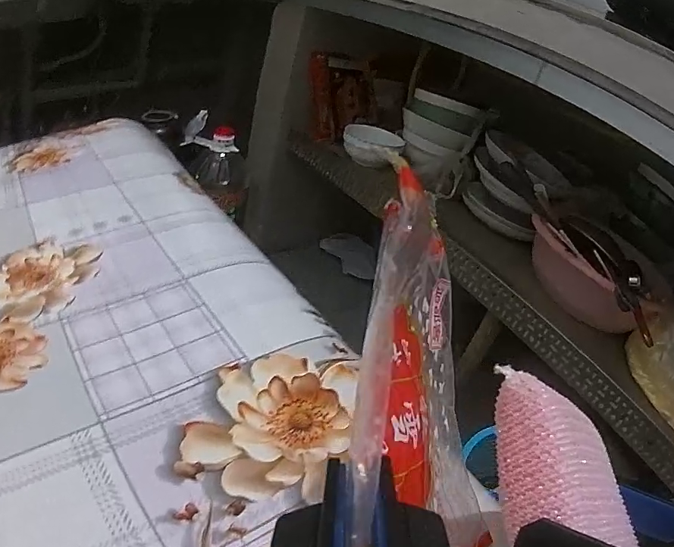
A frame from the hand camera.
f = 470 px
From the lens, the point at (185, 193) is about 46.6 centimeters away.
The point at (311, 10) appears at a camera distance of 90.3 centimeters.
Seen from the camera, the point at (293, 157) lies at a depth of 111.0 centimeters.
Looking through the camera, the point at (163, 79) is about 132.0 centimeters away.
The point at (91, 135) has a depth from the camera of 56.9 centimeters.
The distance from the camera to the point at (119, 207) comes out to 41.9 centimeters.
The photo places the point at (422, 33) at a depth of 67.0 centimeters.
